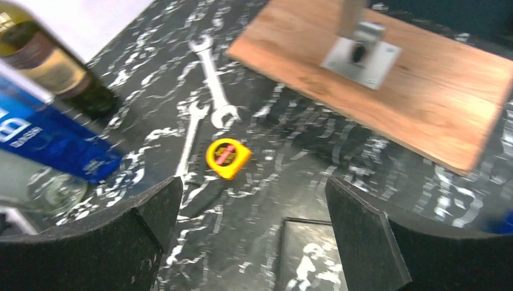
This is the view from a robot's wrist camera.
What is the projected distance from the fingertips to the blue chrome-capped bottle near (42, 136) along the approach direction (centimetres)?
~13.5 centimetres
How far into the scene is the wine bottle near (32, 51), counting from the camera (centimetres)?
~34.1 centimetres
Do I correct left or right to get aligned with the blue chrome-capped bottle near (42, 136)?
Left
Determine the left-right offset of the wine bottle near (32, 51) from the fingertips. Report lengths in centimetres.
28.4 centimetres left
